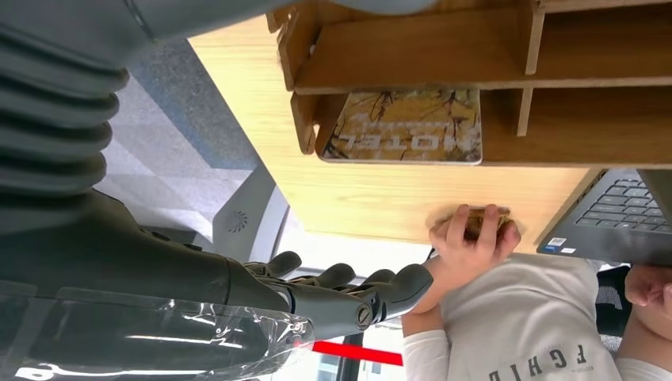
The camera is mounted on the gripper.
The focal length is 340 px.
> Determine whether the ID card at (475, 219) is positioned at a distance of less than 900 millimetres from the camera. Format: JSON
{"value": true}
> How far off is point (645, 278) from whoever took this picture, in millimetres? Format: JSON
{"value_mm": 500}
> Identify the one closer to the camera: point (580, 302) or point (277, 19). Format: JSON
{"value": "point (277, 19)"}
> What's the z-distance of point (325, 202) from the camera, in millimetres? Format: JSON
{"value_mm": 525}
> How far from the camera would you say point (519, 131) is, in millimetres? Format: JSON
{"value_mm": 150}
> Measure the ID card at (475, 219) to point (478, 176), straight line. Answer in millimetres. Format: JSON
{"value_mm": 103}
